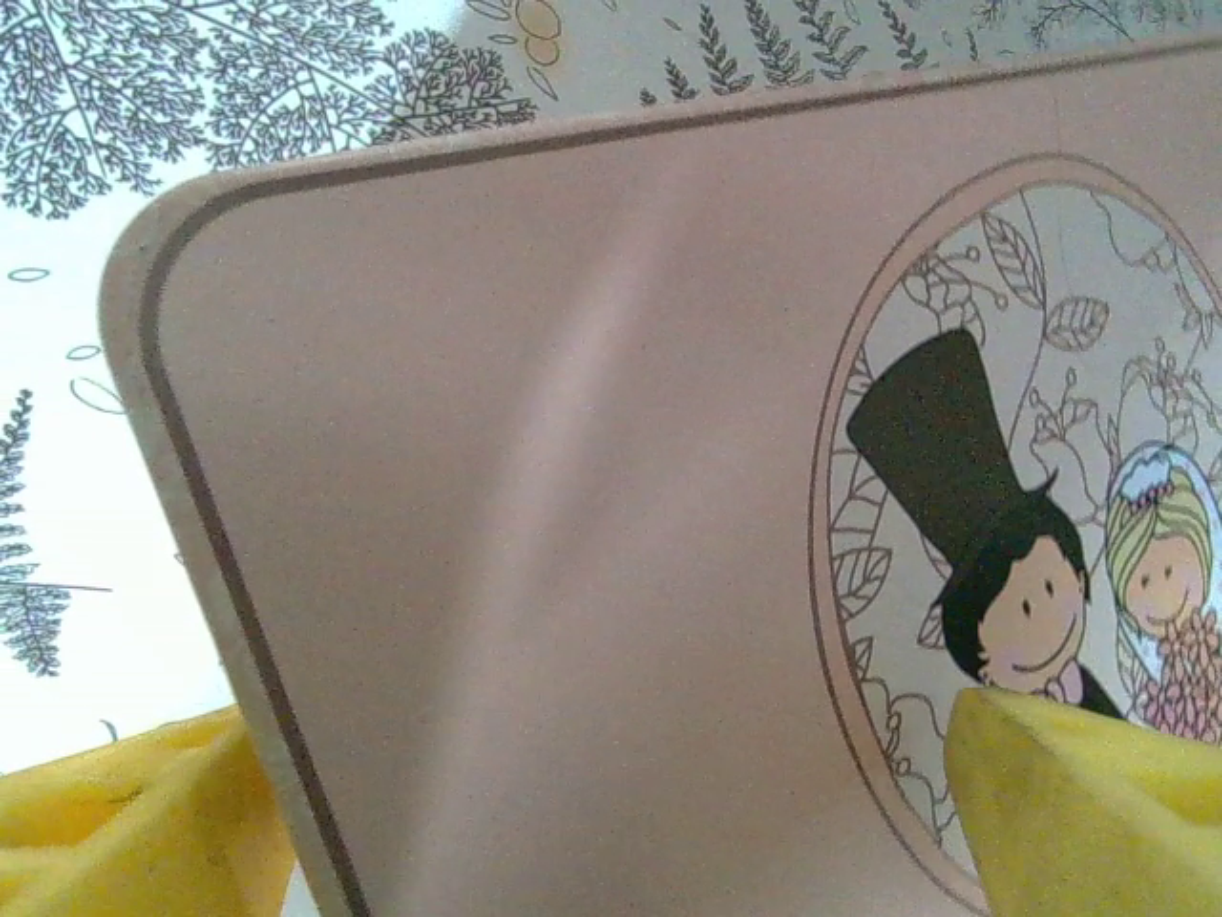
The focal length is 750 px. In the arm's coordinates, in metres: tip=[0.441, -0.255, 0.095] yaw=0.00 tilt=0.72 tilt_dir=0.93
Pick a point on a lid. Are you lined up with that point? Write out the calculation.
Lid: at (573, 574)
Where the gripper would land, going straight down: (631, 731)
Offset right in the picture ≈ -0.013 m
Offset up in the picture ≈ 0.020 m
Picture right, in the arm's axes = (cos(yaw), sin(yaw)) = (cos(0.00), sin(0.00)) = (1.000, 0.000)
Picture up, in the arm's axes = (-sin(yaw), cos(yaw)) = (0.000, 1.000)
Move = offset right × picture right + offset up × picture up = -0.013 × (1.000, 0.000) + 0.020 × (0.000, 1.000) = (-0.013, 0.020) m
Target = tip + move = (0.441, -0.255) + (-0.013, 0.020) = (0.428, -0.235) m
Distance to move = √((-0.013)² + 0.020²) = 0.024 m
Lined up (within 0.02 m)? 0.024 ≥ 0.02, so no
